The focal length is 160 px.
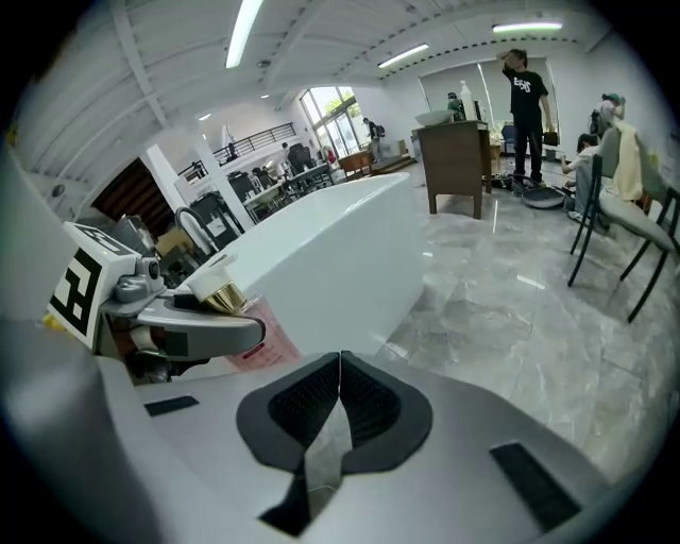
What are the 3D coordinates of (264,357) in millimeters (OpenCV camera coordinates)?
(-70, 77, 130)

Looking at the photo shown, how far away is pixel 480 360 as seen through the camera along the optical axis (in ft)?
1.419

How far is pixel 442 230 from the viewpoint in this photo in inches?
43.01

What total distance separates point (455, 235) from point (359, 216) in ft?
3.298

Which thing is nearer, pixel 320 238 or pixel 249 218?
pixel 320 238

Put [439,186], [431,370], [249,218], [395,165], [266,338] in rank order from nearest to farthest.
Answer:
[266,338] → [431,370] → [439,186] → [249,218] → [395,165]

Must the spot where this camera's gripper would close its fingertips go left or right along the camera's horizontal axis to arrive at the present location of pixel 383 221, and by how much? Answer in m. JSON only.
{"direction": "right", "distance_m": 0.124}

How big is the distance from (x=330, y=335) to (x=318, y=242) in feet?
0.825

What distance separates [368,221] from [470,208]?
1.438 metres

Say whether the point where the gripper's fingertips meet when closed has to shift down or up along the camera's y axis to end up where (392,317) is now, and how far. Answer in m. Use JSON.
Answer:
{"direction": "down", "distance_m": 0.123}

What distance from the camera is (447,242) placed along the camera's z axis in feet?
3.172

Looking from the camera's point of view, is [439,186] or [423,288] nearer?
[423,288]

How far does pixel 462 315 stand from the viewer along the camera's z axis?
1.946 ft

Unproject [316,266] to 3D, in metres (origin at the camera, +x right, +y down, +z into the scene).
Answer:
(-0.051, -0.016, 0.329)

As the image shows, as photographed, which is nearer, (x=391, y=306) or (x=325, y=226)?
(x=325, y=226)

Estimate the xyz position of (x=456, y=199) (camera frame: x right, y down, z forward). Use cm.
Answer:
(121.8, -79.0, 139.4)

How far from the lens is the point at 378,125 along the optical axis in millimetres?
4022

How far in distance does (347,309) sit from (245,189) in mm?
3137

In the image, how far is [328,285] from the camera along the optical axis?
36.6 cm

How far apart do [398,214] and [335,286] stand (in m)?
0.302

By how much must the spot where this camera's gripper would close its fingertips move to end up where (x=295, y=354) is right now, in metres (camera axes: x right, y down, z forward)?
(-0.037, 0.027, 0.040)

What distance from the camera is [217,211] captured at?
2.261 meters

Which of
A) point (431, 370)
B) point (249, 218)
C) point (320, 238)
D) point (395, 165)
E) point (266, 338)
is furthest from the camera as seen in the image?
point (395, 165)

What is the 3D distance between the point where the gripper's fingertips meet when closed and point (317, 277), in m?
0.241

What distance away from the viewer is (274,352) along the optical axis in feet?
0.448

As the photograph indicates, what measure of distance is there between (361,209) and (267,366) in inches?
13.95

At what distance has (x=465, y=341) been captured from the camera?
0.510m
